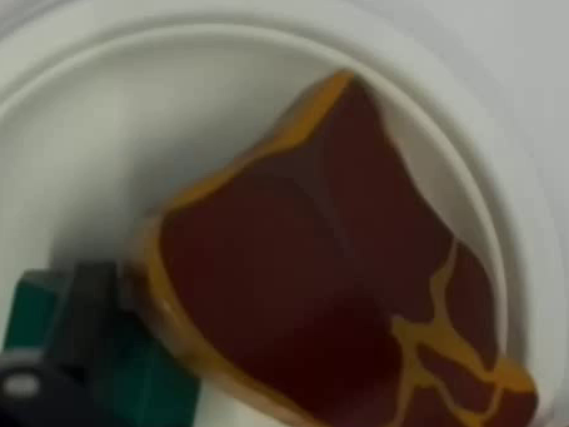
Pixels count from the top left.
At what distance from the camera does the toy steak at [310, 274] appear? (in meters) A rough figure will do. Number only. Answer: 0.18
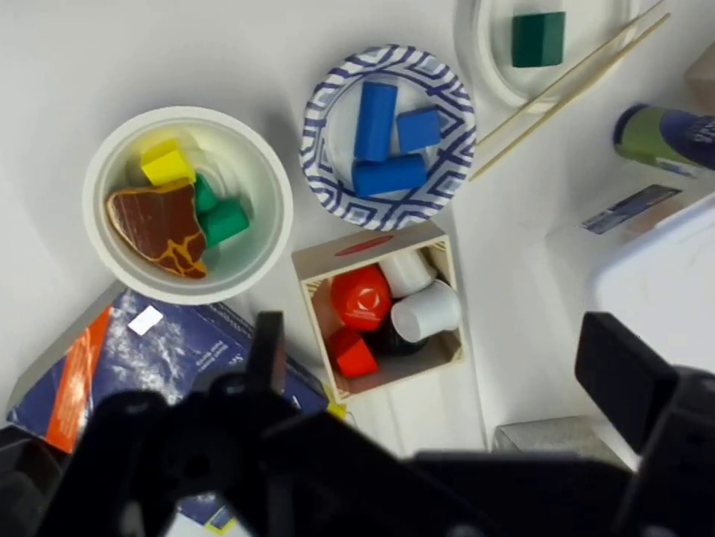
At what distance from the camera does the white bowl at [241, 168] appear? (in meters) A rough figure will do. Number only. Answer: 0.45
